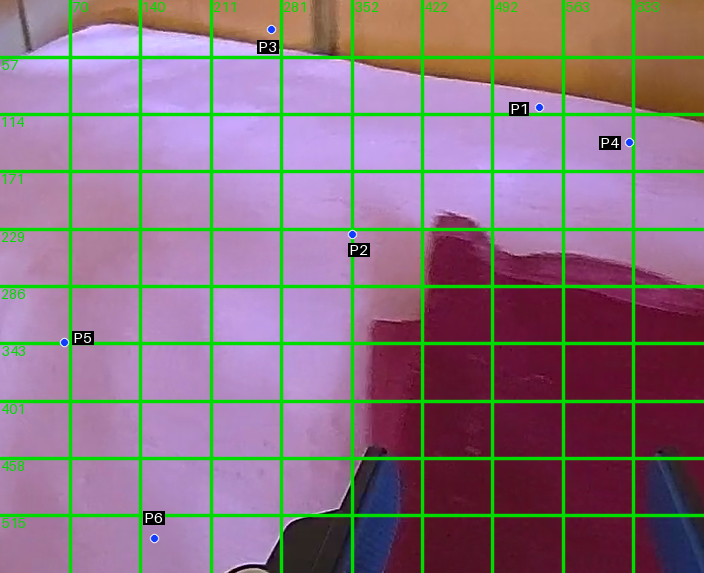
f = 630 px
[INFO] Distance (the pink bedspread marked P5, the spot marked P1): 13.3 inches
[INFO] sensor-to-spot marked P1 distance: 16.4 inches
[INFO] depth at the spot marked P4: 14.8 inches
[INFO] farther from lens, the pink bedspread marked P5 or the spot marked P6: the pink bedspread marked P5
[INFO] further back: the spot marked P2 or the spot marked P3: the spot marked P3
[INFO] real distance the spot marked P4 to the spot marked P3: 12.5 inches
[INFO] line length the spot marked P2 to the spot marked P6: 6.4 inches
